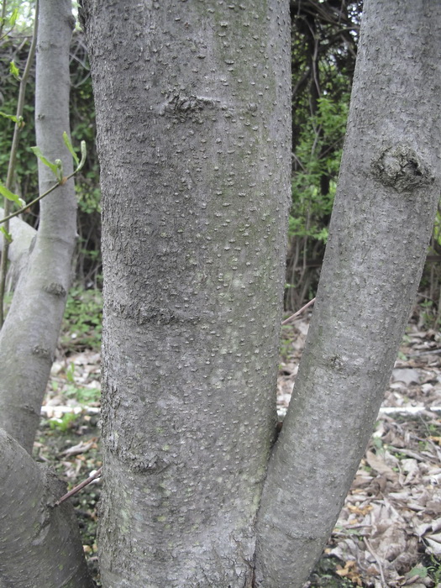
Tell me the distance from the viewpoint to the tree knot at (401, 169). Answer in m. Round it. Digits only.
0.47
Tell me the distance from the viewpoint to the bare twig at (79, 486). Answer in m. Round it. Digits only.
0.55
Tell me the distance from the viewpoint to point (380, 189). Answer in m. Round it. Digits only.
0.48
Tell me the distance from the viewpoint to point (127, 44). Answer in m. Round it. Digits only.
0.45
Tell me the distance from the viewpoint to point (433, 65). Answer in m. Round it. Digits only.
0.47
